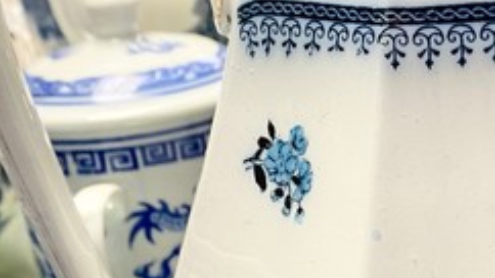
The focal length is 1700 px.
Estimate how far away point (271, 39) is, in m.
0.38
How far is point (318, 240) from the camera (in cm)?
37.5
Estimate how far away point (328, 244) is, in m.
0.37
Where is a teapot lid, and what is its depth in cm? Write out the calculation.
Position in the image: (125, 62)
Opposite edges: (25, 68), (223, 58)
Size in pixels = √((223 - 25)² + (68 - 58)²) = 198 px
Real size ≈ 7.1 cm
Depth = focal length · real size / size in pixels = 1700 · 7.1 / 198 = 61.0 cm
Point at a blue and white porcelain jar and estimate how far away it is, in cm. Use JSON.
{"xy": [131, 131], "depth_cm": 58.4}
